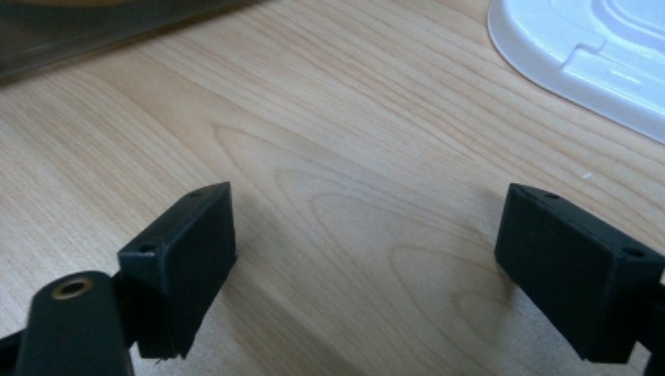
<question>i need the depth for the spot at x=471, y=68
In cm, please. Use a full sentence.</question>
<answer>In this image, the depth of the spot at x=471, y=68 is roughly 13.7 cm.</answer>
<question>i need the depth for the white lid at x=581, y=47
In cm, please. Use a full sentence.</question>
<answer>In this image, the depth of the white lid at x=581, y=47 is roughly 12.5 cm.</answer>
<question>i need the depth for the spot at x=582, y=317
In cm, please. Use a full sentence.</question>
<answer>In this image, the depth of the spot at x=582, y=317 is roughly 6.4 cm.</answer>
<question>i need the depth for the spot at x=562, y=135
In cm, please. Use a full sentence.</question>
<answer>In this image, the depth of the spot at x=562, y=135 is roughly 12.1 cm.</answer>
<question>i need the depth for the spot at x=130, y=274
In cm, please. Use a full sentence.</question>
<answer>In this image, the depth of the spot at x=130, y=274 is roughly 6.1 cm.</answer>
